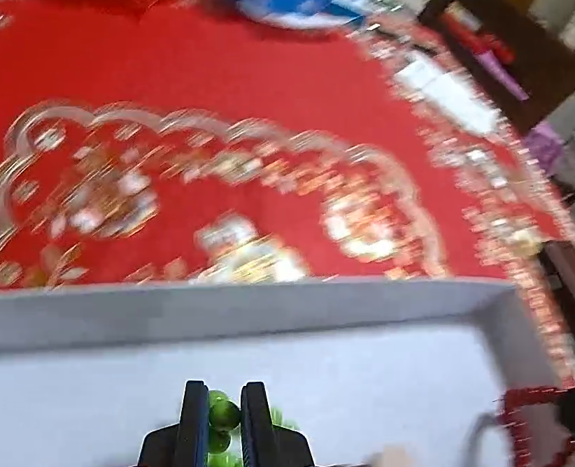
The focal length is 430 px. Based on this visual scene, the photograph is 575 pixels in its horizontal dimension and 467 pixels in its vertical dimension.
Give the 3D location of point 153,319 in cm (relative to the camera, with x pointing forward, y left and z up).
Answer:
(15.4, 5.0, -3.2)

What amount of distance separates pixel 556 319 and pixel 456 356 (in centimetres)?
14.8

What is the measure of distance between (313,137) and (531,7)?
3.55 metres

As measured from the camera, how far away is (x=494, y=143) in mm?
467

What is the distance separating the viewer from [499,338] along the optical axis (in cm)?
24.4

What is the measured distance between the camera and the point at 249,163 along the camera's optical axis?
10.37 inches

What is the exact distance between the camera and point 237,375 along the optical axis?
0.17m

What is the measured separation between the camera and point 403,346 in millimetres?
215

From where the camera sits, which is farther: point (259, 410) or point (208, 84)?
point (208, 84)

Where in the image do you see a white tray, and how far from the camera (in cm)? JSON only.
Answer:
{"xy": [101, 313], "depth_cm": 14.2}

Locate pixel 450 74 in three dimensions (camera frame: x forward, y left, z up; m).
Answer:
(0.570, -0.241, 0.235)

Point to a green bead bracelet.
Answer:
(222,437)

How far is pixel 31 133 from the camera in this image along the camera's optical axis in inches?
8.51

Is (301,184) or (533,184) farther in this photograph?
(533,184)

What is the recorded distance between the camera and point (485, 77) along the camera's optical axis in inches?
26.39

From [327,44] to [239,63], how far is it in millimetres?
150

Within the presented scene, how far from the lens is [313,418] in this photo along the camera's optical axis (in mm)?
171

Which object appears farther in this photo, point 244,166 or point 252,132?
point 252,132

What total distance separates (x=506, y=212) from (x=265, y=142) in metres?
0.24
